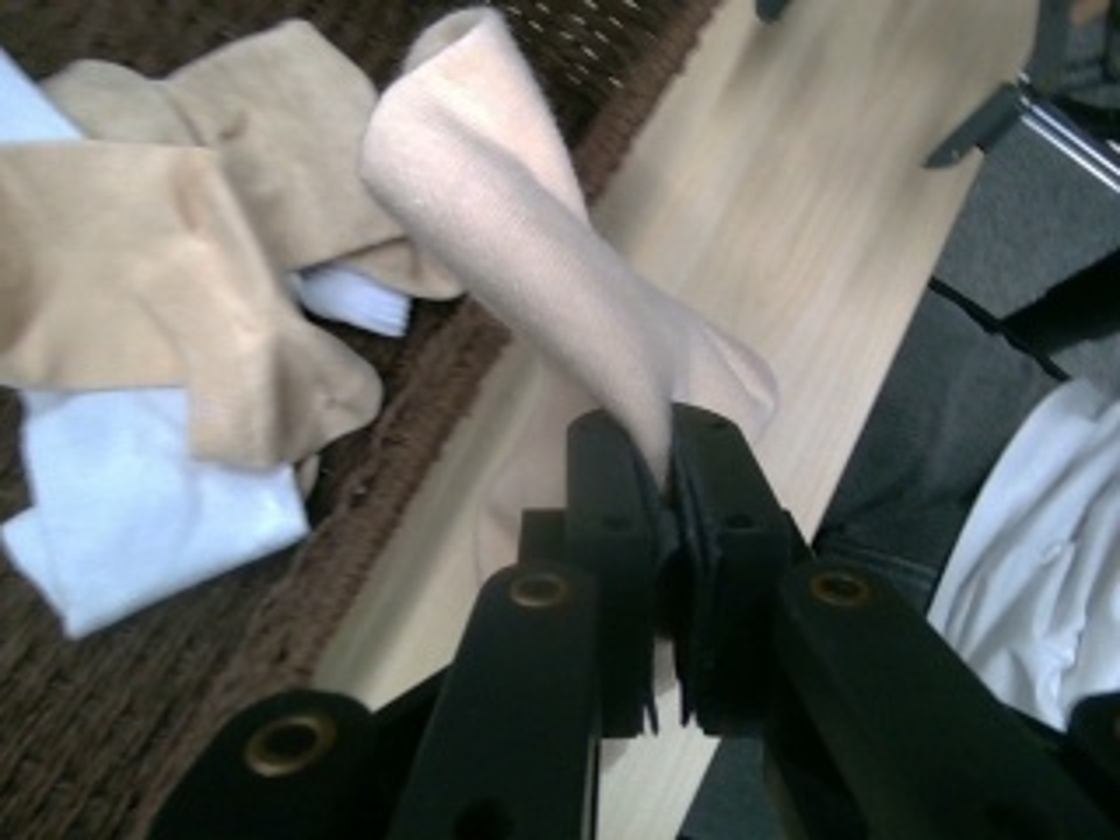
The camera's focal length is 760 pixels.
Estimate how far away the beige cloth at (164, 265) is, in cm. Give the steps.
Real size ≈ 8.2 cm
Endpoints: (120, 386), (208, 150)
Apparent size = √((208 - 120)² + (386 - 150)²) = 252 px
Distance = focal length × real size / apparent size = 760 × 8.2 / 252 = 24.7 cm
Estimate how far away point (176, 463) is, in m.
0.250
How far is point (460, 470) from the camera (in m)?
0.300
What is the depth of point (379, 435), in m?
0.246
